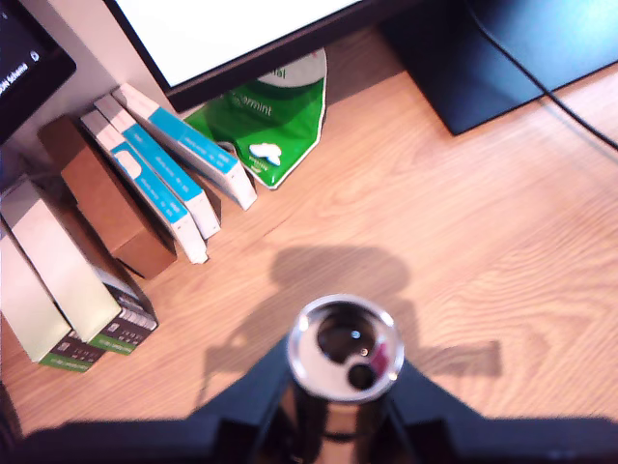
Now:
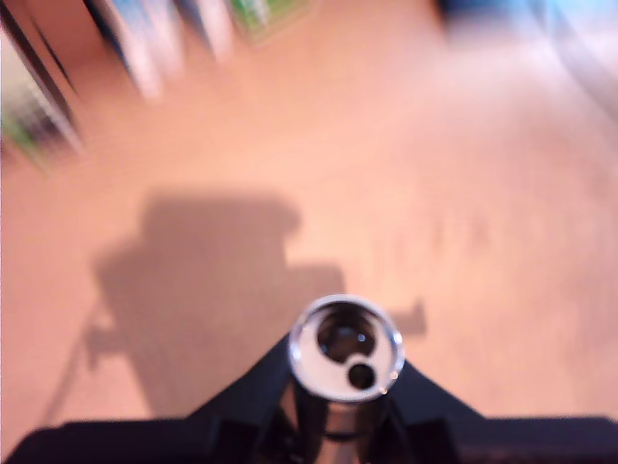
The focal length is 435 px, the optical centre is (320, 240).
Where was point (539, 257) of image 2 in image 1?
[592, 331]
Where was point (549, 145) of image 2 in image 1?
[575, 205]
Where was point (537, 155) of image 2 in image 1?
[564, 219]
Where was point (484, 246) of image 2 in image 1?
[529, 331]
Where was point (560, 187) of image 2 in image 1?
[598, 247]
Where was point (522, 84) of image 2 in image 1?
[531, 150]
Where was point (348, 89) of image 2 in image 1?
[359, 202]
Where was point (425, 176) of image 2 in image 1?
[450, 269]
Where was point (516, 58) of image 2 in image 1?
[517, 125]
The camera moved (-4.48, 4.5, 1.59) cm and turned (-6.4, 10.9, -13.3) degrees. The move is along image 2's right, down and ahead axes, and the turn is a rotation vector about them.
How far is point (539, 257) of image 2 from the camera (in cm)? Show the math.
Match in image 1: (592, 331)
Lens distortion: small
With the camera's turn undone = (592, 331) rotated by (6.4, -10.9, 13.3) degrees = (465, 320)
Parallax in x = 465 - 539 = -74 px
Pixels from centre = 465 - 320 = 145 px
Depth = (focal length * move right - pixels from centre * move ahead) / parallax = (435 * (-4.48) - 145 * 1.59) / (-74) = (-1948.8 - 230.55) / (-74) = -2179.35 / (-74) = 29.5 cm
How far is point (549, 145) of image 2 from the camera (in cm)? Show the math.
Match in image 1: (575, 205)
Lens distortion: small
With the camera's turn undone = (575, 205) rotated by (6.4, -10.9, 13.3) degrees = (482, 207)
Parallax in x = 482 - 549 = -67 px
Pixels from centre = 482 - 320 = 162 px
Depth = (focal length * move right - pixels from centre * move ahead) / parallax = (435 * (-4.48) - 162 * 1.59) / (-67) = (-1948.8 - 257.58) / (-67) = -2206.38 / (-67) = 32.9 cm
